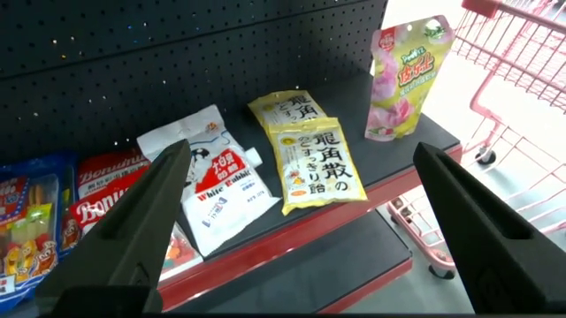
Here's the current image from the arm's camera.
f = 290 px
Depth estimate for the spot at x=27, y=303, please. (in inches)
about 13.4 inches
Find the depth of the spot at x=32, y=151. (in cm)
about 47.1 centimetres
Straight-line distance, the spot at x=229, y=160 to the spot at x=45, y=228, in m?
about 0.263 metres
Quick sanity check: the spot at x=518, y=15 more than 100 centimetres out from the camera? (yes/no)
no
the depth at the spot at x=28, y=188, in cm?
about 43.1 centimetres
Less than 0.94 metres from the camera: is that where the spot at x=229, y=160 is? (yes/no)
yes
